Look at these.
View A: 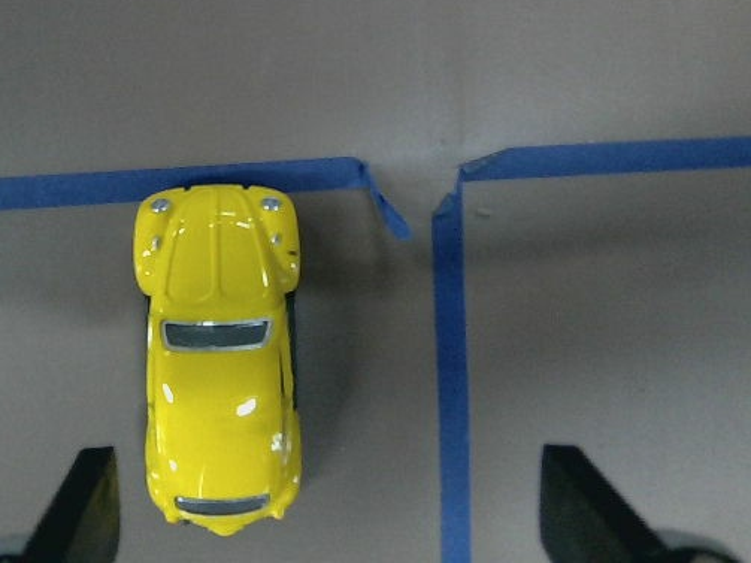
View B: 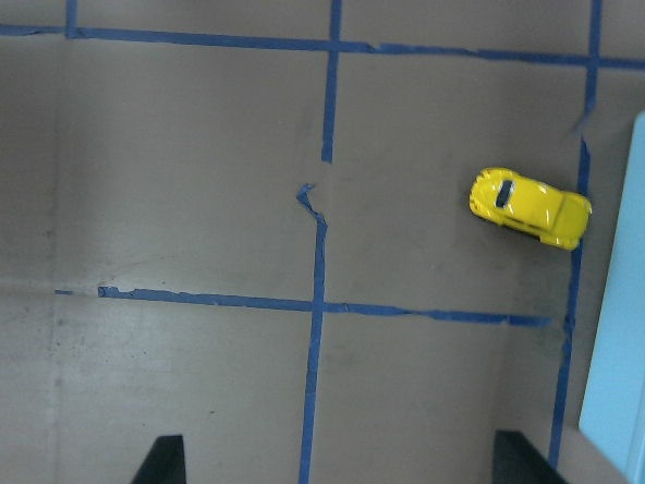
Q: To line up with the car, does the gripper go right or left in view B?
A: Right
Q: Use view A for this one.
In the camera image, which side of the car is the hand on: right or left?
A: Right
